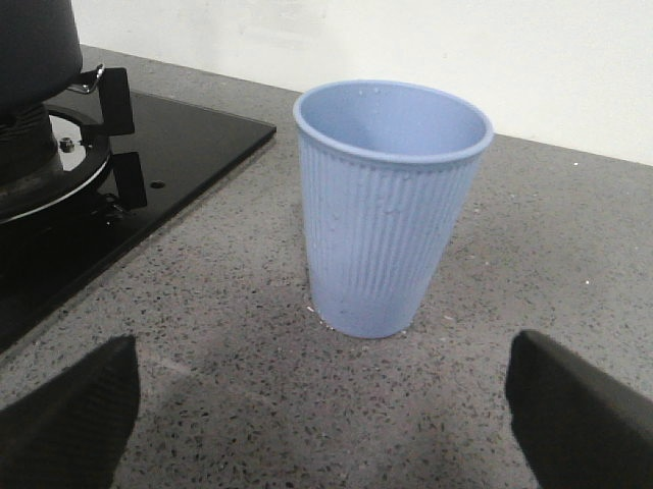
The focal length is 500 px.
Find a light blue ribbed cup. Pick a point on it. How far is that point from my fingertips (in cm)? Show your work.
Where the fingertips would meet: at (333, 369), depth ≈ 11.7 cm
Light blue ribbed cup: at (357, 178), depth ≈ 17.8 cm
Forward = object depth − fingertip depth = 17.8 − 11.7 = 6.1 cm
Right of the fingertips ≈ 0.9 cm
Down from the fingertips ≈ -5.1 cm
Total distance = √(forward² + right² + down²) = √(6.1² + 0.9² + (-5.1)²) = 8.0 cm
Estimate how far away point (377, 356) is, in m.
0.238
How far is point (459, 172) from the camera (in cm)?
18.2
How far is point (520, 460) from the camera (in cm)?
20.2
